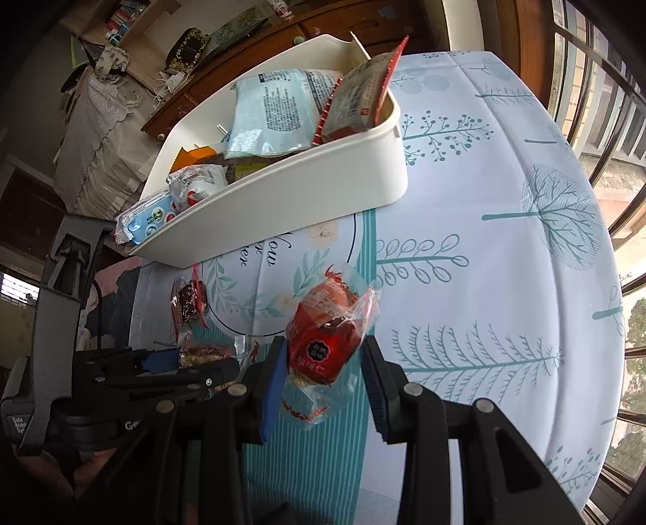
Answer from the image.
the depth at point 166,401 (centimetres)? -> approximately 6.4 cm
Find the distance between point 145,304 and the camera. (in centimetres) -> approximately 33.8 cm
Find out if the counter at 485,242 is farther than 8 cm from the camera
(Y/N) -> Y
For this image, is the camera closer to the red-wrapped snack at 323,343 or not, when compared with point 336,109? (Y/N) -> Y
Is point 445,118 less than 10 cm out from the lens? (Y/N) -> N
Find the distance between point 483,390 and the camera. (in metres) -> approximately 0.132 m
